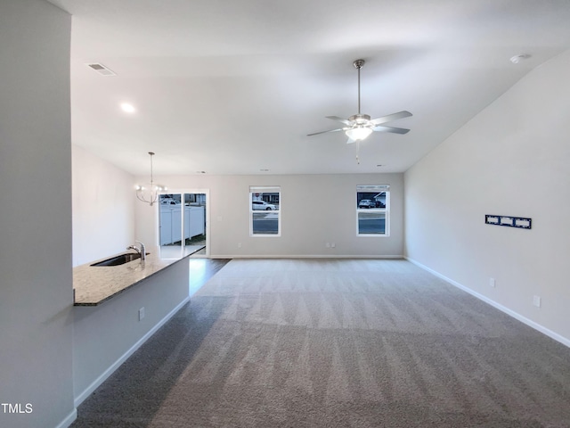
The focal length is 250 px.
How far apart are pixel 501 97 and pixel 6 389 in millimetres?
5396

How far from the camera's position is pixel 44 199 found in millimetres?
1499

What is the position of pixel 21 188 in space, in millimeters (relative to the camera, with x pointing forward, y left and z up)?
(1376, 1460, 141)

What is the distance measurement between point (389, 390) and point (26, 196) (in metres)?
2.76

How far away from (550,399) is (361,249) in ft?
16.6

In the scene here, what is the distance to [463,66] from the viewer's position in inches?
110

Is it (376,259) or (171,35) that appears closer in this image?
(171,35)

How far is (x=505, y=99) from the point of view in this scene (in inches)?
129

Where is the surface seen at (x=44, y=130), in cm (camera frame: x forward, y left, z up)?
(151, 146, 51)

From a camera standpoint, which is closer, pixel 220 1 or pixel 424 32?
pixel 220 1

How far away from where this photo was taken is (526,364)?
225cm

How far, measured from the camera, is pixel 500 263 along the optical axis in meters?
3.46

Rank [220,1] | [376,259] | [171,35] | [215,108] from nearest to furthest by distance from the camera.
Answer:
[220,1] < [171,35] < [215,108] < [376,259]

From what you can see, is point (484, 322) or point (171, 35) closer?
point (171, 35)

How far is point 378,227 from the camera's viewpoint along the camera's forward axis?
320 inches

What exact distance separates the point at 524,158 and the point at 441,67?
5.05 ft

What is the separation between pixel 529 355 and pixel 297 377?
226cm

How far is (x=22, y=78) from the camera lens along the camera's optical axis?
4.54 ft

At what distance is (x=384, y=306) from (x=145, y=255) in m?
3.37

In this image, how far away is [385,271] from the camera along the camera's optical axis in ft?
17.9

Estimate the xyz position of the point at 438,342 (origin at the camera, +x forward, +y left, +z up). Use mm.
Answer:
(2609, -1617, -1354)

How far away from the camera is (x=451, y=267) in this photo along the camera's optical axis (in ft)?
15.0

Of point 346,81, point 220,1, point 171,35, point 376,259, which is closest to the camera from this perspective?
point 220,1
